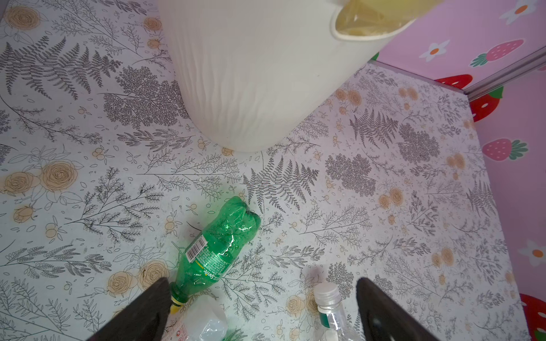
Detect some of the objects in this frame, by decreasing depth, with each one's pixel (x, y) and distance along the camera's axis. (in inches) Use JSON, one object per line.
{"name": "clear plastic bottle", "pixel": [335, 326], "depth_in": 11.3}
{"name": "green plastic bottle", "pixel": [202, 264], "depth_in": 9.5}
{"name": "white plastic bottle", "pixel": [205, 320], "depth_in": 8.9}
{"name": "white trash bin", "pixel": [248, 72], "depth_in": 6.2}

